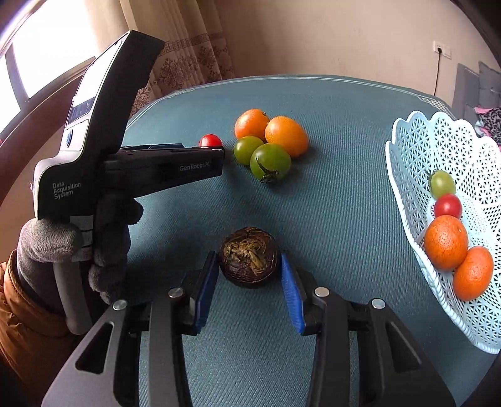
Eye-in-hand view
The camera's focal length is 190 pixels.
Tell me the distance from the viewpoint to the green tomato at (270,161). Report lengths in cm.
14.8
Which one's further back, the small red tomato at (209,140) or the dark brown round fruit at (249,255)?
small red tomato
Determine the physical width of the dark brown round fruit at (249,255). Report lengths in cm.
3.6
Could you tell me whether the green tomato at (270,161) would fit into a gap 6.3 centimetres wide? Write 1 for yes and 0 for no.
1
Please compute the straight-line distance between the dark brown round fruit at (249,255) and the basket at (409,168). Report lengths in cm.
14.6
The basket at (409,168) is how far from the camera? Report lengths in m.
0.116
